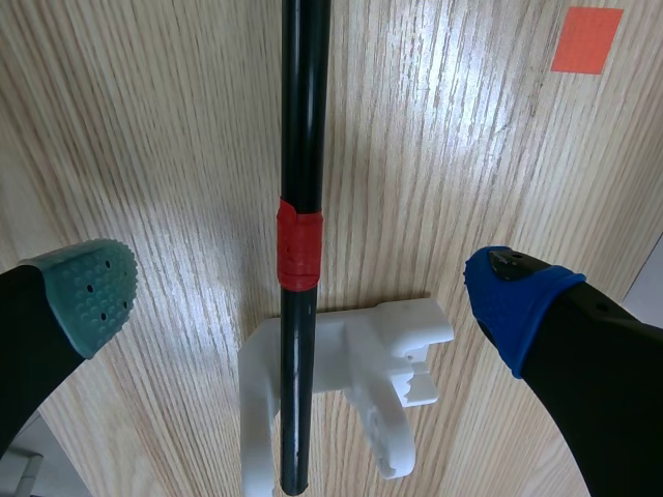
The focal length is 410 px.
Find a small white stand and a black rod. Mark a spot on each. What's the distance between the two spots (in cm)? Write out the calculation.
Small white stand: pixel (357, 358), depth ≈ 15.5 cm
Black rod: pixel (300, 156), depth ≈ 10.1 cm
Offset across the image ≈ 6.7 cm
Depth offset = 15.5 - 10.1 = 5.4 cm
Straight-line distance = √(offset across the image² + depth offset²) = √(6.7² + 5.4²) = 8.6 cm
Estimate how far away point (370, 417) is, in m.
0.14
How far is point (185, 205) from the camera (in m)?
0.13
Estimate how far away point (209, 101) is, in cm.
11.6
